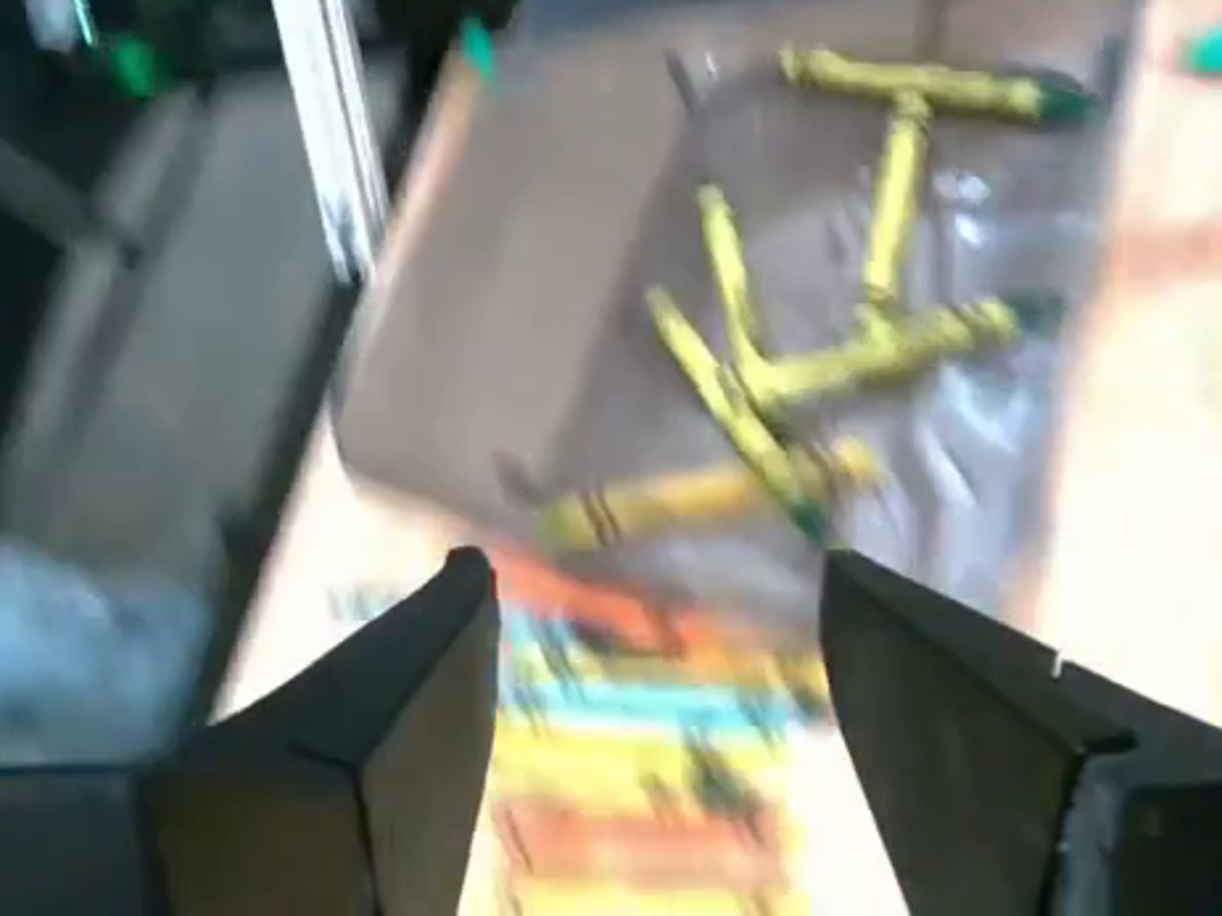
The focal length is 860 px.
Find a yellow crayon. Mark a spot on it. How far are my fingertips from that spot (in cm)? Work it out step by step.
Where the fingertips would meet: at (673, 588), depth ≈ 10.9 cm
Yellow crayon: at (1035, 96), depth ≈ 24.0 cm
Forward = object depth - fingertip depth = 24.0 - 10.9 = 13.1 cm
Right of the fingertips ≈ 11.5 cm
Down from the fingertips ≈ -11.6 cm
Straight-line distance = √(forward² + right² + down²) = √(13.1² + 11.5² + (-11.6)²) = 20.9 cm
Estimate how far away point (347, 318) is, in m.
0.319
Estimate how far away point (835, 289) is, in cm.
23.9
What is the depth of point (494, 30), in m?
0.345
